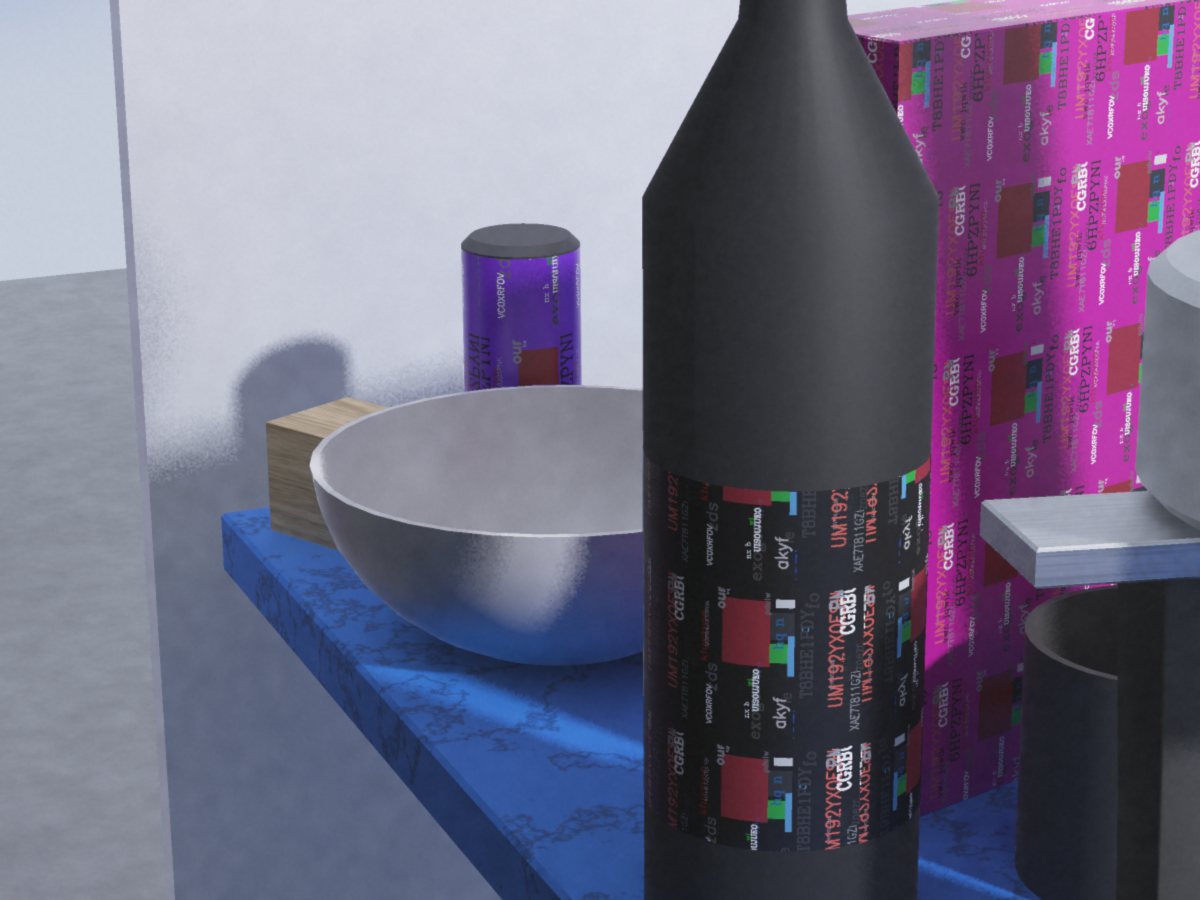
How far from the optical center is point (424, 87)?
132.4cm

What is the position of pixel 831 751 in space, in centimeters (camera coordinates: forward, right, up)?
(79.9, 6.9, -9.0)

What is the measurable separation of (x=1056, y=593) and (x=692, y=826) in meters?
0.190

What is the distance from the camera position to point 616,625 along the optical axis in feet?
3.310

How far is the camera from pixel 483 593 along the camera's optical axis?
99.6cm

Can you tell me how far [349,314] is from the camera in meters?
1.342

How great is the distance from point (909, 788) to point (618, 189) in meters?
0.613

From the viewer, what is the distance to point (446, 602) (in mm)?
1008

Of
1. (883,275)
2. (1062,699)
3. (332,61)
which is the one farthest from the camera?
(332,61)

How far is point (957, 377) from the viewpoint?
0.878m

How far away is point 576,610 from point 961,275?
0.216 meters

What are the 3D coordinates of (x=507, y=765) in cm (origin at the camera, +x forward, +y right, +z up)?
(96.4, -3.3, -11.4)

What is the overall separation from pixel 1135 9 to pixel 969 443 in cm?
15.5

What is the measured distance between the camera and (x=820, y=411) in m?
0.765

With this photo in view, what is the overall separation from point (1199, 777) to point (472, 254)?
80.5cm

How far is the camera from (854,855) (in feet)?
2.666

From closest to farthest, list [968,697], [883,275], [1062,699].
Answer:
[883,275] < [1062,699] < [968,697]

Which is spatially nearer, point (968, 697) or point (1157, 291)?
point (1157, 291)

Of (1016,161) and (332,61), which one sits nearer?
(1016,161)

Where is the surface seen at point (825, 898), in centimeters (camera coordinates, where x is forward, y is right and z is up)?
(81.3, 6.9, -13.7)

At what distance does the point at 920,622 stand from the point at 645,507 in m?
0.091

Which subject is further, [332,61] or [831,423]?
[332,61]

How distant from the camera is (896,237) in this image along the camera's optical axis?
75.9 cm
